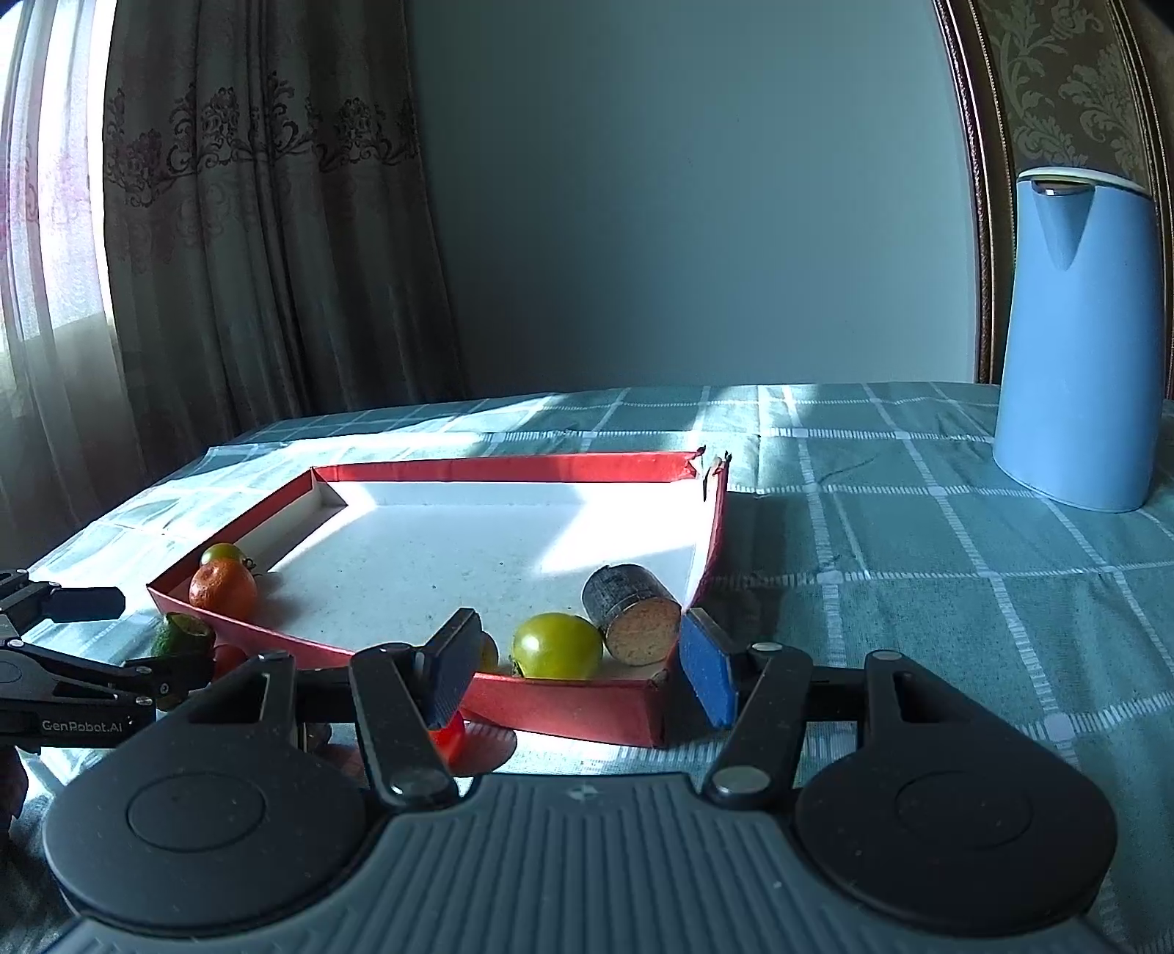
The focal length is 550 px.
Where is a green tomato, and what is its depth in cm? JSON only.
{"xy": [552, 643], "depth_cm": 19.8}
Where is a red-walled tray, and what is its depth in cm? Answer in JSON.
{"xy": [365, 555], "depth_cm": 33.6}
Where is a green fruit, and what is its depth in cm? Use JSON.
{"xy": [177, 634], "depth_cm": 20.8}
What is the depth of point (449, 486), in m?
0.383
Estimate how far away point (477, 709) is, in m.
0.192
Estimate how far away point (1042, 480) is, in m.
0.283
